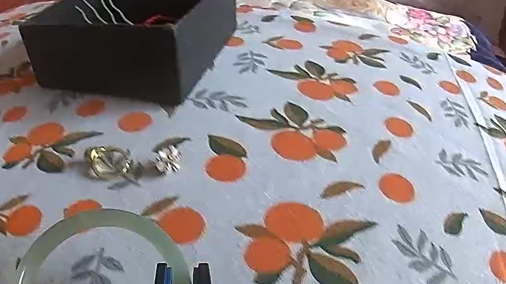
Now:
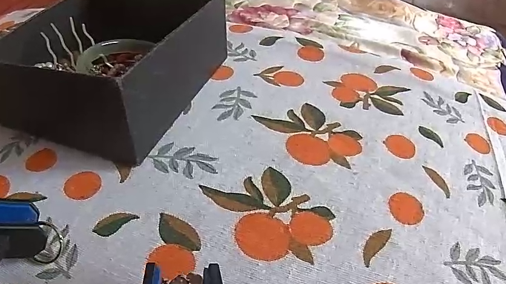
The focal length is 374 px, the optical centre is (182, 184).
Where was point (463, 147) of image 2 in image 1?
[438, 89]
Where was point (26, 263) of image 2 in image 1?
[95, 181]
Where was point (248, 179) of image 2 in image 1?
[274, 110]
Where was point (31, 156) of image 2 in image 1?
[80, 105]
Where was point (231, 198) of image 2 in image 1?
[263, 123]
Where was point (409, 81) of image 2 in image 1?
[388, 45]
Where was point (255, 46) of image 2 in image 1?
[257, 22]
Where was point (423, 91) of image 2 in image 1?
[400, 52]
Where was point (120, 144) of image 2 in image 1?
[167, 86]
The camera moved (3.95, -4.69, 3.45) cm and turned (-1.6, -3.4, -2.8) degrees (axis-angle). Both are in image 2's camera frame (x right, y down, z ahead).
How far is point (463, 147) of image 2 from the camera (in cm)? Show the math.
Same point in image 1: (438, 89)
Lens distortion: too large to triangulate
Depth ~ 18.6 cm
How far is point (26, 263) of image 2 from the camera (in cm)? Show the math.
Same point in image 1: (95, 181)
Lens distortion: too large to triangulate
Depth ~ 16.4 cm
